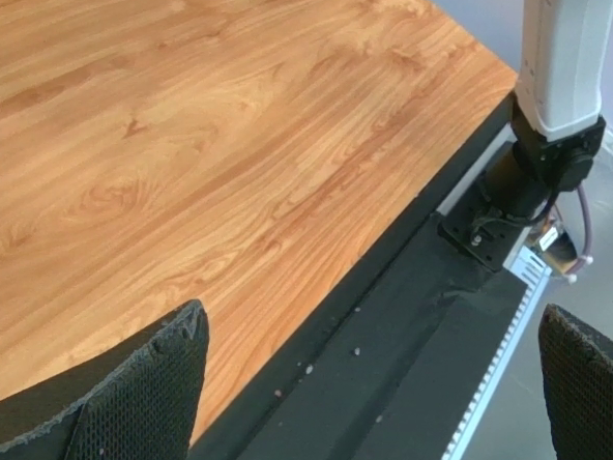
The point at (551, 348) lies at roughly thirteen centimetres from the camera.
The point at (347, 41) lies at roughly seventy-five centimetres from the camera.
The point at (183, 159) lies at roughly fifty-five centimetres from the camera.
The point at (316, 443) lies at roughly forty-five centimetres from the camera.
